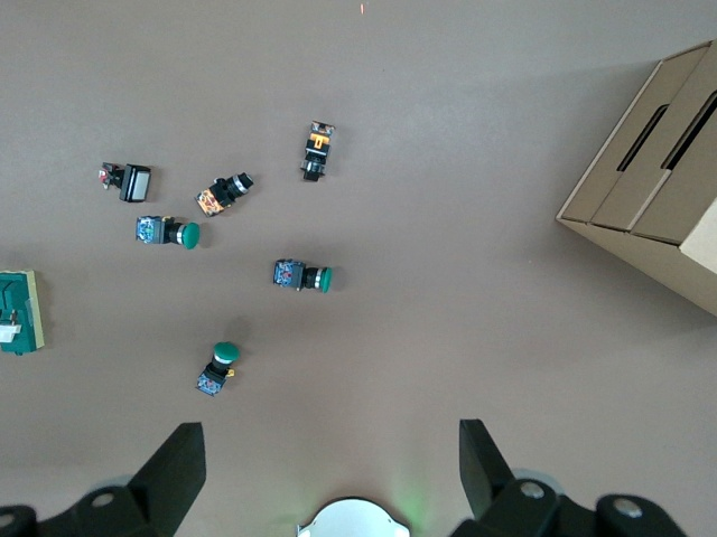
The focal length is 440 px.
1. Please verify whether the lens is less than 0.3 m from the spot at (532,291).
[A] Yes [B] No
B
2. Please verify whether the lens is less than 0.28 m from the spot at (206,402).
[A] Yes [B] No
B
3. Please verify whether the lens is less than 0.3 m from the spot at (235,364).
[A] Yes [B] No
B
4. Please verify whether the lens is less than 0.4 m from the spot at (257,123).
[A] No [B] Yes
A
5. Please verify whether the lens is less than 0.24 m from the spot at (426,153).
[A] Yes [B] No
B
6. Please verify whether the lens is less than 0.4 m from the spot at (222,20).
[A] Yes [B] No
B
